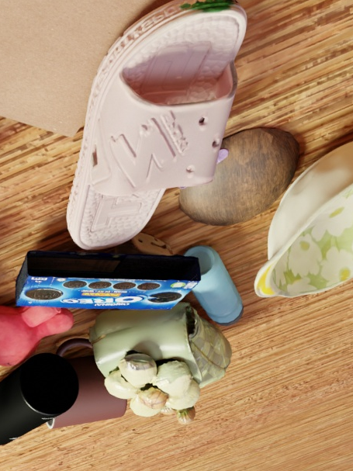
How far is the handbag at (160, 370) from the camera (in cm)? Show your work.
Endpoints: (93, 356), (231, 356)
Physical span ≈ 14.4 cm
Span in pixels = 231 - 93 = 138 px
Focal length ≈ 710 px
Distance = focal length · physical span / span in pixels = 710 · 14.4 / 138 = 74.1 cm
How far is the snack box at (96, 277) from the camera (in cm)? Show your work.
Endpoints: (16, 279), (199, 282)
Physical span ≈ 16.1 cm
Span in pixels = √((199 - 16)² + (282 - 279)²) = 183 px
Distance = focal length · physical span / span in pixels = 710 · 16.1 / 183 = 62.5 cm
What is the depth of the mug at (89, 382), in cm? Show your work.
Endpoints: (80, 337), (80, 424)
Physical span ≈ 9.6 cm
Span in pixels = 424 - 337 = 87 px
Distance = focal length · physical span / span in pixels = 710 · 9.6 / 87 = 78.3 cm
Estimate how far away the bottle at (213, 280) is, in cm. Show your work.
Endpoints: (192, 247), (231, 323)
Physical span ≈ 8.7 cm
Span in pixels = √((231 - 192)² + (323 - 247)²) = 85 px
Distance = focal length · physical span / span in pixels = 710 · 8.7 / 85 = 72.7 cm
